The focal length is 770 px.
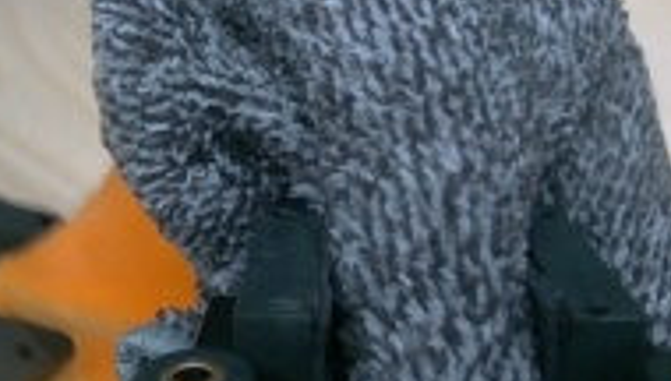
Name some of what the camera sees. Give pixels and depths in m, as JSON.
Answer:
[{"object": "grey towel", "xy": [383, 47], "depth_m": 0.085}]

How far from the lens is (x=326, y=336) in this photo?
76 mm

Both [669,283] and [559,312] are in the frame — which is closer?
[559,312]

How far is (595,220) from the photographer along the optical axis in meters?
0.096

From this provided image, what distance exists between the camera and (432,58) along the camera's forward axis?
0.084m

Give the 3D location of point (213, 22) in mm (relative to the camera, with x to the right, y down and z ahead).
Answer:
(-14, -20, 90)

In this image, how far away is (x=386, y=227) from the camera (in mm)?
78

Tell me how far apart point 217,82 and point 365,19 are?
0.018m

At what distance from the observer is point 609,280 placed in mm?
78

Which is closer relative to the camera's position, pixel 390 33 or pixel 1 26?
pixel 390 33

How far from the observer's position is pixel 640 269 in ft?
0.314

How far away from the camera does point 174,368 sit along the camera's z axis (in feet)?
0.232

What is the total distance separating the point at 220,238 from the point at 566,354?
0.040 meters

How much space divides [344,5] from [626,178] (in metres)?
0.042

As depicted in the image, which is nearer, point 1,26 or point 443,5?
point 443,5

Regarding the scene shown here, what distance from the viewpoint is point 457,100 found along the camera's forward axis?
82 mm

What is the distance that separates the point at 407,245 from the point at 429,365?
12 millimetres

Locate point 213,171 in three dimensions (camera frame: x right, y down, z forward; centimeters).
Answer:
(-1.4, -0.2, 8.9)
